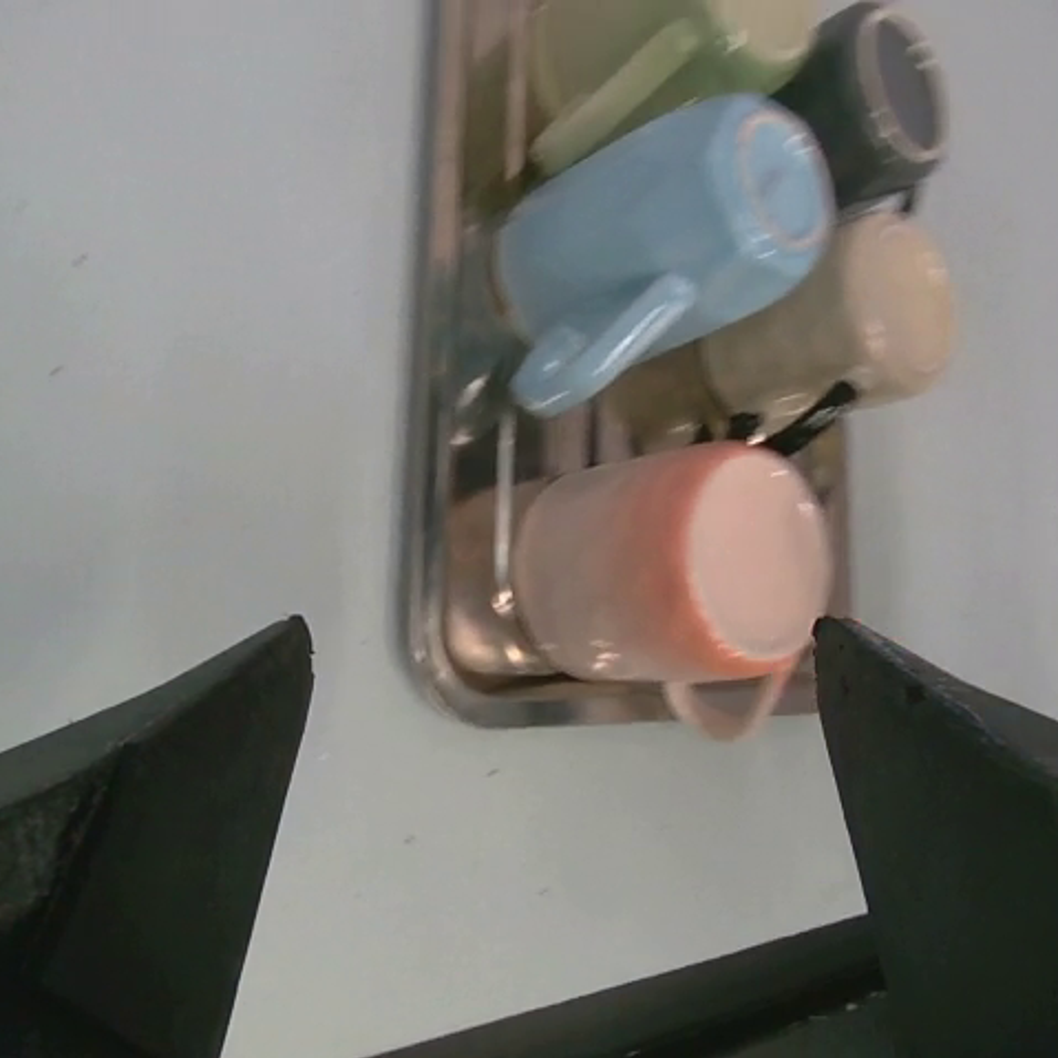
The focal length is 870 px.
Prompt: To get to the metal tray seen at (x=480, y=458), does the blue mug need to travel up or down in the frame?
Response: down

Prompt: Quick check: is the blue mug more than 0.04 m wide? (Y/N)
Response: Y

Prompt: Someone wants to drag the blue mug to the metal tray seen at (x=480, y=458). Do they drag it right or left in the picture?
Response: left

